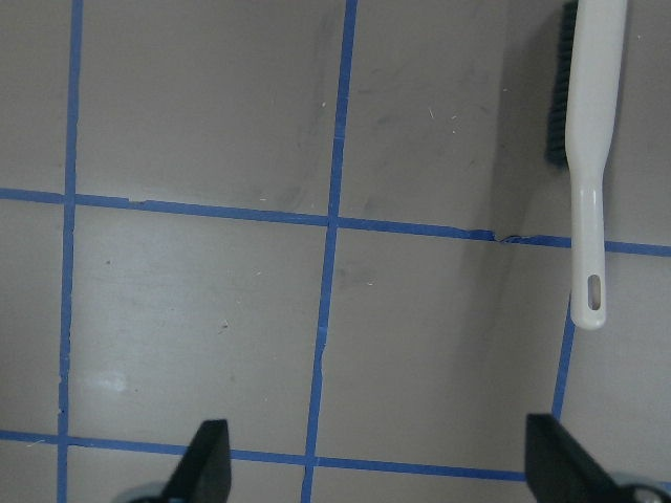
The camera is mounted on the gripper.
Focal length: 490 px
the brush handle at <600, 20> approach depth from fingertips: 25.0 cm
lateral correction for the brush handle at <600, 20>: right
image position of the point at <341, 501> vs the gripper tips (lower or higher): lower
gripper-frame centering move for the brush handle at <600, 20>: 19.4 cm right / 21.8 cm up
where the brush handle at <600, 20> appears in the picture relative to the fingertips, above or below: above
